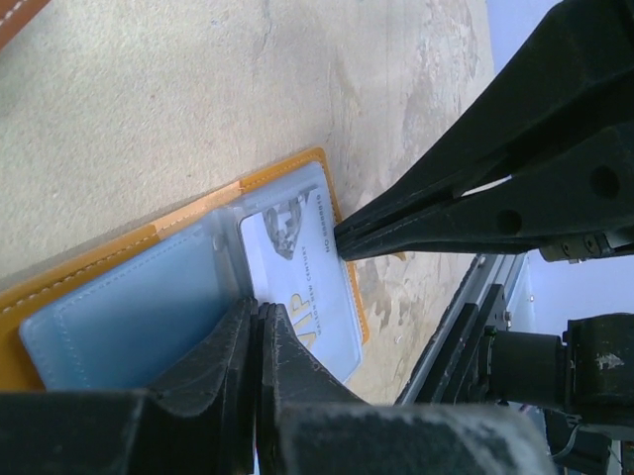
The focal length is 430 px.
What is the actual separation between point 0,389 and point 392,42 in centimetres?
27.7

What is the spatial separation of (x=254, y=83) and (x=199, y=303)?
0.290 ft

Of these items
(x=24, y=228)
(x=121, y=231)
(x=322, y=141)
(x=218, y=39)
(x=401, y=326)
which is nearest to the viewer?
(x=24, y=228)

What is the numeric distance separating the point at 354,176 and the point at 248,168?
8.5 centimetres

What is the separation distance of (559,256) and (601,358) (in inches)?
8.80

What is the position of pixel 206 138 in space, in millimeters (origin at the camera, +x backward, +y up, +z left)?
(-145, 34, 38)

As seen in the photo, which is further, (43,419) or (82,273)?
(82,273)

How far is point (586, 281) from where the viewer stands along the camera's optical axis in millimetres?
632

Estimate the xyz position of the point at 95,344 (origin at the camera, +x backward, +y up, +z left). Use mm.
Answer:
(-105, -28, 57)

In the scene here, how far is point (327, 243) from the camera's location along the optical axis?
7.26 inches

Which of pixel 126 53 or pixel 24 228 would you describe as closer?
pixel 24 228

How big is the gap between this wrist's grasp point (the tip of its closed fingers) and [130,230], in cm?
5.2

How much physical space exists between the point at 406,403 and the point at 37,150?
261mm

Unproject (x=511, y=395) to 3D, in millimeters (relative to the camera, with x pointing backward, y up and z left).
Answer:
(-383, -137, -168)

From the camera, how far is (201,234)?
0.137 meters

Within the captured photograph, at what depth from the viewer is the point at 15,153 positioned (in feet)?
0.310

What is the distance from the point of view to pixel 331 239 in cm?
18.7

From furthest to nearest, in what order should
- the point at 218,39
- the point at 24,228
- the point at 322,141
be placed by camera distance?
the point at 322,141 > the point at 218,39 > the point at 24,228

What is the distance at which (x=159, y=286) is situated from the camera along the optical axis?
0.123 m

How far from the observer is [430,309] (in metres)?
0.330

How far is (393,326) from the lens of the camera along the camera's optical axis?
0.896ft

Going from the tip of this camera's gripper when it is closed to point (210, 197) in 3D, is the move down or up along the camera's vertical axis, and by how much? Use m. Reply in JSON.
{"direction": "up", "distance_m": 0.039}

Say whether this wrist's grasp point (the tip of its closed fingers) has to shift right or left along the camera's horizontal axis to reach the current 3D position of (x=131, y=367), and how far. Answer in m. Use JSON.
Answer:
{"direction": "left", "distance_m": 0.032}

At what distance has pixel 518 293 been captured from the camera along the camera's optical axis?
58.9 cm

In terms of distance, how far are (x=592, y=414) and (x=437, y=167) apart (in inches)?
11.70

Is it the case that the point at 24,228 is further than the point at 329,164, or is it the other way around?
the point at 329,164

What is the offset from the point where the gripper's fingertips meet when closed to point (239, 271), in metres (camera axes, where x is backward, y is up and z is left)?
(0.001, 0.013, 0.007)
